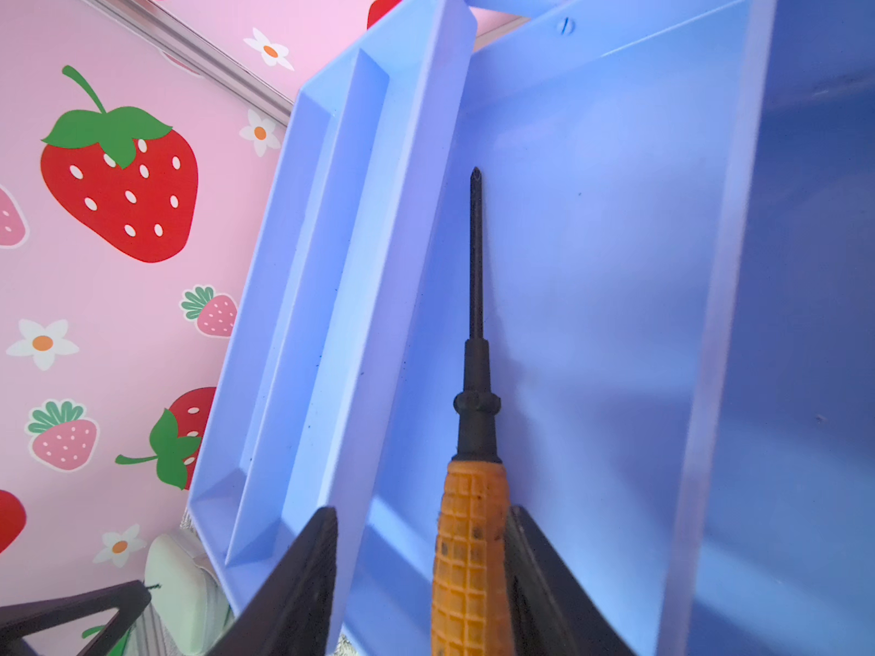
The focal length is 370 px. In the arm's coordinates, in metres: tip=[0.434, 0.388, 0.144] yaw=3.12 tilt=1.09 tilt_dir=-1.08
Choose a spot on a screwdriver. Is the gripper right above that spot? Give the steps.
Screwdriver: at (471, 607)
Spot straight below the gripper: (476, 522)
Gap right in the image ≈ -0.004 m
Gap up in the image ≈ -0.020 m
Image right, in the arm's axes = (cos(yaw), sin(yaw)) = (cos(3.12), sin(3.12)) = (-1.000, 0.022)
Image up, in the arm's axes = (-sin(yaw), cos(yaw)) = (-0.022, -1.000)
Move = gap right · image right + gap up · image up = -0.004 · (-1.000, 0.022) + (-0.020) · (-0.022, -1.000) = (0.004, 0.020) m
New position = tip + move = (0.434, 0.388) + (0.004, 0.020) = (0.438, 0.408) m
Distance to move = √(0.004² + 0.020²) = 0.02040 m
Lined up (within 0.02 m)? 0.02040 ≥ 0.02, so no
